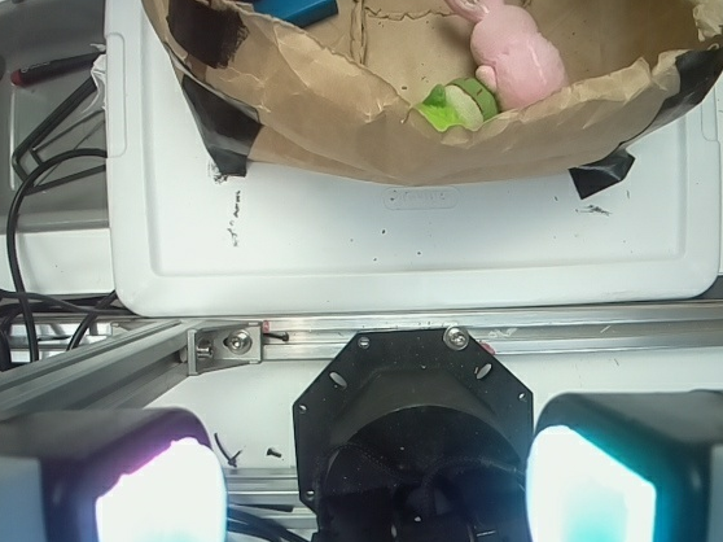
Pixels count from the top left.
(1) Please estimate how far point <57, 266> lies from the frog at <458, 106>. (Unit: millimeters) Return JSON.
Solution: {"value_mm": 290}
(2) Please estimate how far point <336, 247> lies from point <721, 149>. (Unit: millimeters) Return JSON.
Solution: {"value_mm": 270}
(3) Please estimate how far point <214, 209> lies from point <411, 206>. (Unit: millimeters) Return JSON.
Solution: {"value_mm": 128}
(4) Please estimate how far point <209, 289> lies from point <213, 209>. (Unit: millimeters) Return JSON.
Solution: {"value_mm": 53}
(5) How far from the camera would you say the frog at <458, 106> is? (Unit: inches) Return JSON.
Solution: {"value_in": 10}
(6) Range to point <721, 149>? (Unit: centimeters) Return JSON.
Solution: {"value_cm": 27}
